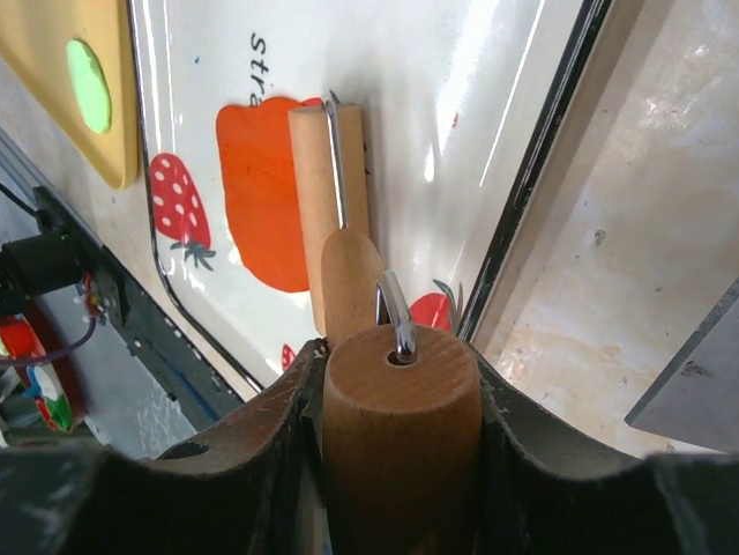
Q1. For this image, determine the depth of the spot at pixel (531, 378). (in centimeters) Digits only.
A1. 21

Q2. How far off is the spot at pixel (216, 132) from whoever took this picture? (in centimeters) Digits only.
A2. 30

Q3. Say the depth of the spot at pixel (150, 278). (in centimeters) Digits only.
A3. 49

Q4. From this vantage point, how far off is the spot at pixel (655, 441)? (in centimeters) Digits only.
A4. 18

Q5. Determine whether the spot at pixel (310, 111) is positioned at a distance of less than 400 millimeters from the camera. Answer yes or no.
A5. yes

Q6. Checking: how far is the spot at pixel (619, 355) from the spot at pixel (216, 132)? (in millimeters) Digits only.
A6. 251

